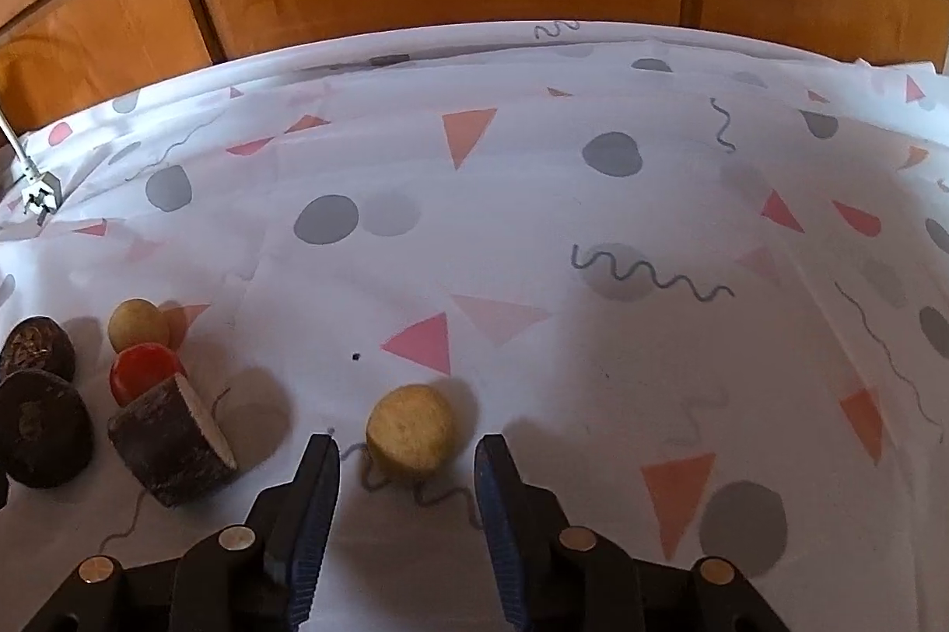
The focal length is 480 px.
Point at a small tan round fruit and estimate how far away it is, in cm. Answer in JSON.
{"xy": [409, 434], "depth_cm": 12.4}
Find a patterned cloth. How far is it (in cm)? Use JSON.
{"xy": [737, 298], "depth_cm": 15.4}
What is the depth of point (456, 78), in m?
0.28
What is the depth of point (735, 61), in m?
0.26
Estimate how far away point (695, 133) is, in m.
0.20
